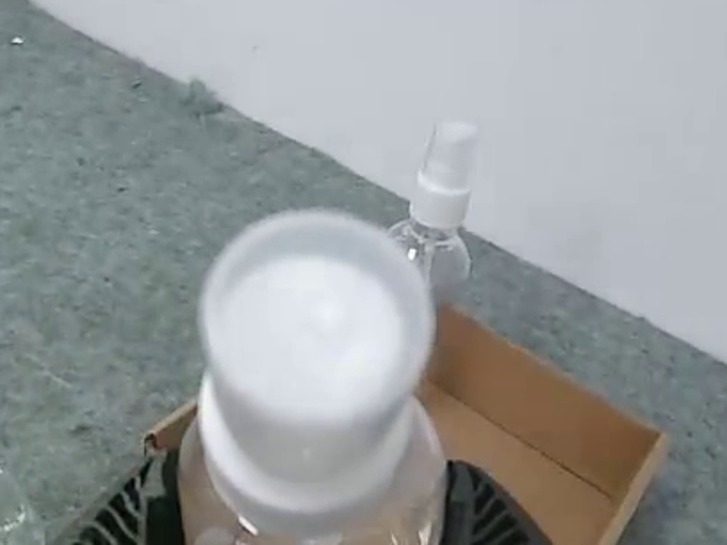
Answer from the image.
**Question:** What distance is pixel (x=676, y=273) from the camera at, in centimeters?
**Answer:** 47.1 cm.

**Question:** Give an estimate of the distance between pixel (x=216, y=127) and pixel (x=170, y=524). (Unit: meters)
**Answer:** 0.497 m or so.

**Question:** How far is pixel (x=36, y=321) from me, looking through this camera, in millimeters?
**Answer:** 403 mm or so.

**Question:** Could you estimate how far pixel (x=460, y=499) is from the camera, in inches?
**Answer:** 4.5 in from the camera.

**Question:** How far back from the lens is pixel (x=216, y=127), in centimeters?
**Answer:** 58.2 cm from the camera.

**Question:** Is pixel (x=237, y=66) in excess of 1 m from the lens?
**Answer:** nope

